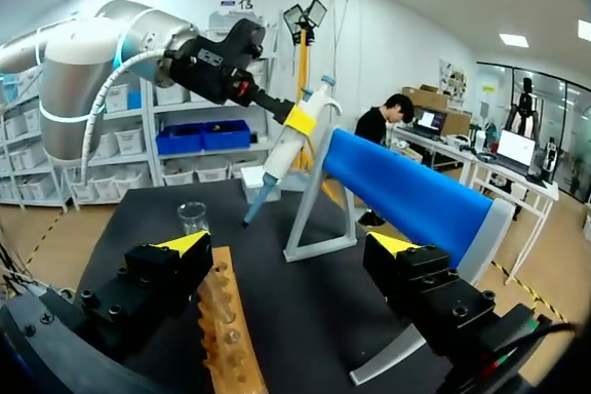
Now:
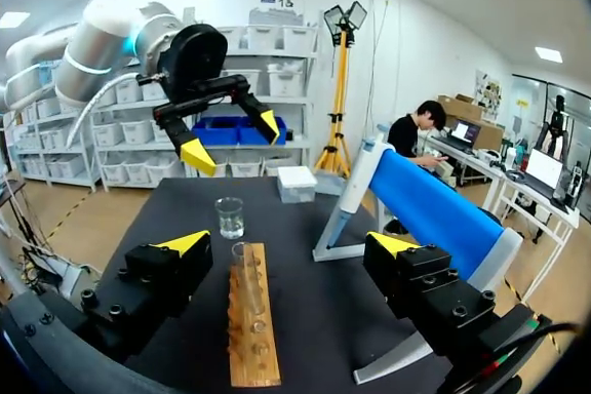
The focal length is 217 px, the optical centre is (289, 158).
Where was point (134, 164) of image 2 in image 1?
[102, 180]
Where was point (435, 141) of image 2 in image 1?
[401, 131]
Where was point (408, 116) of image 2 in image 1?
[375, 110]
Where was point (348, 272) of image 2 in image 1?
[323, 270]
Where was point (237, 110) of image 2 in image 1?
[200, 116]
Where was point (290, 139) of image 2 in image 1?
[255, 141]
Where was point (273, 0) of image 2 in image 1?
[233, 3]
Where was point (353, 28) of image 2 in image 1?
[313, 25]
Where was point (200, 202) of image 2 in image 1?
[165, 211]
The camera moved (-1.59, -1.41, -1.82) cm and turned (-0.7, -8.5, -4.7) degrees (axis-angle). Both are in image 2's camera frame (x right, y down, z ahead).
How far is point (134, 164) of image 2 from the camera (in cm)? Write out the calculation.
In image 1: (102, 180)
Lens distortion: too large to triangulate
Estimated depth ≈ 175.6 cm
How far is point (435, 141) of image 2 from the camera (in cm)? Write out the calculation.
In image 1: (401, 131)
Lens distortion: too large to triangulate
Estimated depth ≈ 164.8 cm
